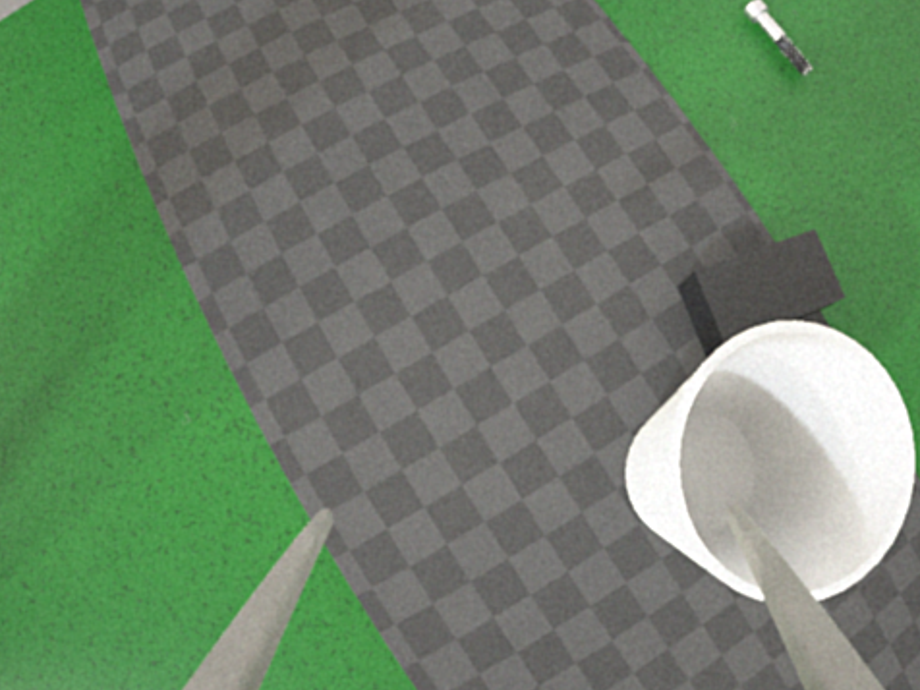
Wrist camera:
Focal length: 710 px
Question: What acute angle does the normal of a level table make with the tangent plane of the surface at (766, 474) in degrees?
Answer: 8

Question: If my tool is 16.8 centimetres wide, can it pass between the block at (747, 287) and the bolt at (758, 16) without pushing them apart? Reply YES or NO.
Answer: NO.

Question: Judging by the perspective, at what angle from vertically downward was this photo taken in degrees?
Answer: 12

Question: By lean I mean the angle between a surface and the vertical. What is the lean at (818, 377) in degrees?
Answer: 8

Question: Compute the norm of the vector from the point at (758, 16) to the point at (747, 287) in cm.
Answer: 16.0

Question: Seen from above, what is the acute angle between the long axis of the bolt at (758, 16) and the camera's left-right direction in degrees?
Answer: 58

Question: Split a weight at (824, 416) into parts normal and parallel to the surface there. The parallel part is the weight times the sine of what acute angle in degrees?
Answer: 82

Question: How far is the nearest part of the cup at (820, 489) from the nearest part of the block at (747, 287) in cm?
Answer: 1.7

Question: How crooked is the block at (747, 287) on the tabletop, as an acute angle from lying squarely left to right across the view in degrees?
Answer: 19

